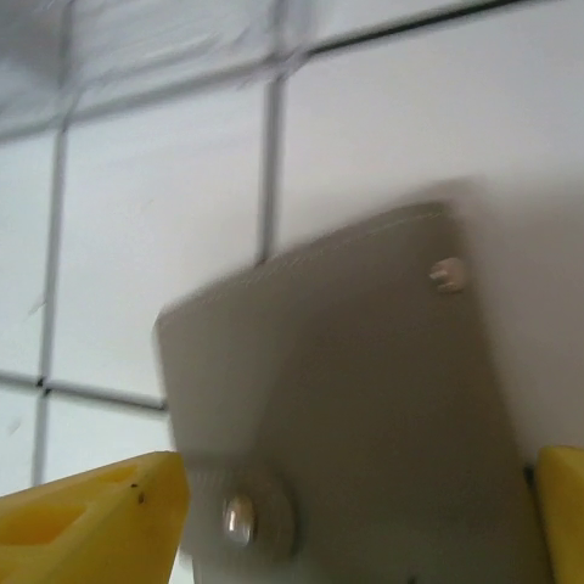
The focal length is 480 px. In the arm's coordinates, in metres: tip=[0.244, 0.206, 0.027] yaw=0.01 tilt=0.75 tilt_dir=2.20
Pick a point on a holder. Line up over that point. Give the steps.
Holder: pixel (349, 365)
Where the gripper would land: (367, 470)
Gap right in the image ≈ -0.003 m
Gap up in the image ≈ 0.021 m
Image right, in the arm's axes = (cos(yaw), sin(yaw)) = (cos(0.01), sin(0.01)) = (1.000, 0.010)
Image up, in the arm's axes = (-sin(yaw), cos(yaw)) = (-0.010, 1.000)
Move = gap right × image right + gap up × image up = -0.003 × (1.000, 0.010) + 0.021 × (-0.010, 1.000) = (-0.003, 0.021) m
Goal = tip + move = (0.244, 0.206) + (-0.003, 0.021) = (0.241, 0.227) m
Distance to move = √((-0.003)² + 0.021²) = 0.021 m
Lined up before moving (within 0.02 m)? 0.021 ≥ 0.02, so no
